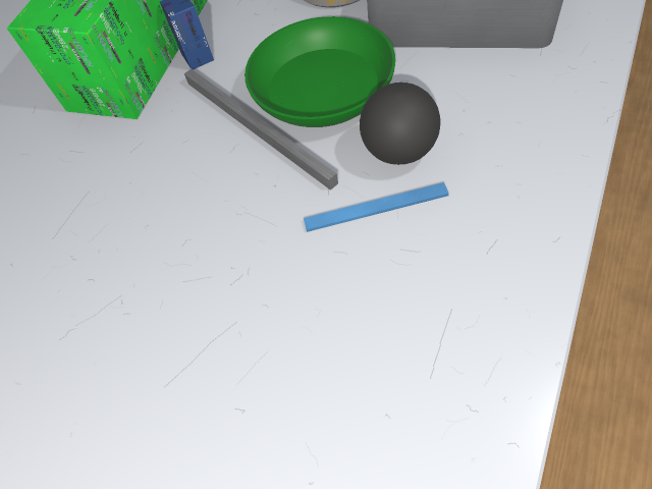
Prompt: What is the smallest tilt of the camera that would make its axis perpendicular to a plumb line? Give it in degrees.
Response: ~57°

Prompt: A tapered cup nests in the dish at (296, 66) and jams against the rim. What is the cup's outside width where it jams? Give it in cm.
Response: ~11.6 centimeters

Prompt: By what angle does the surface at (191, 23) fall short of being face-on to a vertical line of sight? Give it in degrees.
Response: ~90°

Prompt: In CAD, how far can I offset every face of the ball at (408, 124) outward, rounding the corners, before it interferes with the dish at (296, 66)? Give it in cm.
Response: ~0.5 centimeters

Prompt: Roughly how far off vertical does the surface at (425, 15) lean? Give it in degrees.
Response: ~0°

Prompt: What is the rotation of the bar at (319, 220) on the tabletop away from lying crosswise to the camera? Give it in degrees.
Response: ~13°

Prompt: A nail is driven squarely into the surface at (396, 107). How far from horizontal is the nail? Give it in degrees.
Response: ~68°

